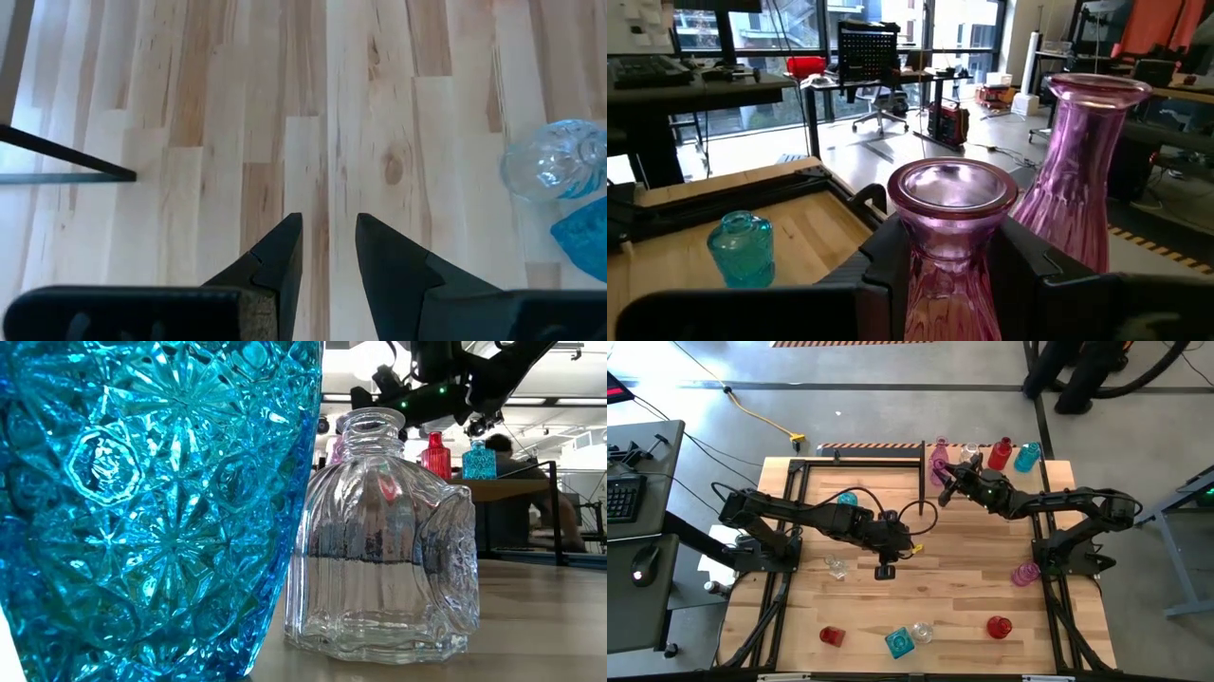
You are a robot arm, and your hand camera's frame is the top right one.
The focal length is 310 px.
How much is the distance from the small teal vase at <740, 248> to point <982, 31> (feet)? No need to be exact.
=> 17
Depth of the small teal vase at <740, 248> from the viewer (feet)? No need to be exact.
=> 1
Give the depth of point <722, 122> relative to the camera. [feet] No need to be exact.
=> 11
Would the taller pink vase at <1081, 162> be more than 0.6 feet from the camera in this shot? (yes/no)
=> no
